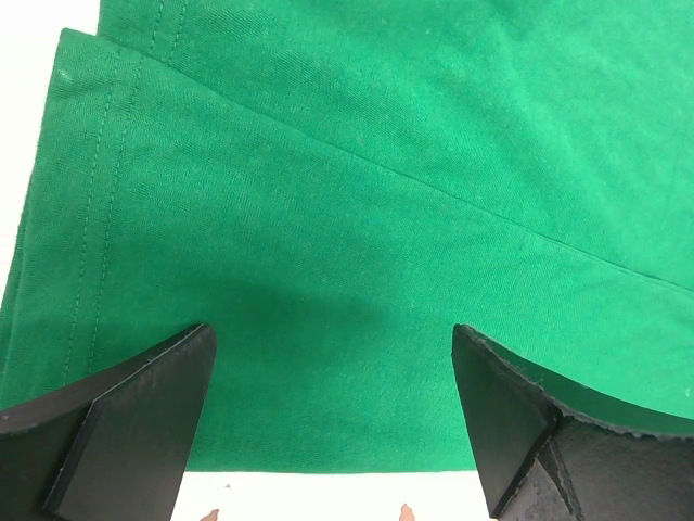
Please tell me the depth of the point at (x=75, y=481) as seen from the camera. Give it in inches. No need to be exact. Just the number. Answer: 3
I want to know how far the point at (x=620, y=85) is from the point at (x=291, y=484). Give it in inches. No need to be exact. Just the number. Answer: 10
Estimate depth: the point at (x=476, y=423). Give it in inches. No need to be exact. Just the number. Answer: 5
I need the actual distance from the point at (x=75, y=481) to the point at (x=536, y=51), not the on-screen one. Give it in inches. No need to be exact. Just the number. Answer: 9
